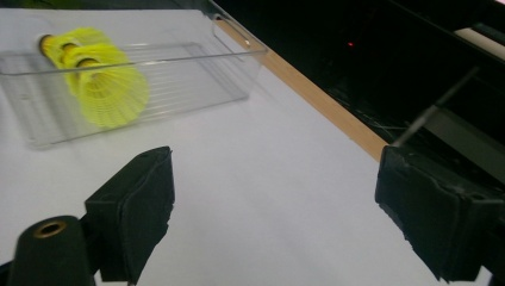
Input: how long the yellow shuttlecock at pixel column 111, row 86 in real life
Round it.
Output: Around 0.08 m.
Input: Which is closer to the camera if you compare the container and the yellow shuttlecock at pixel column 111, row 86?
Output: The yellow shuttlecock.
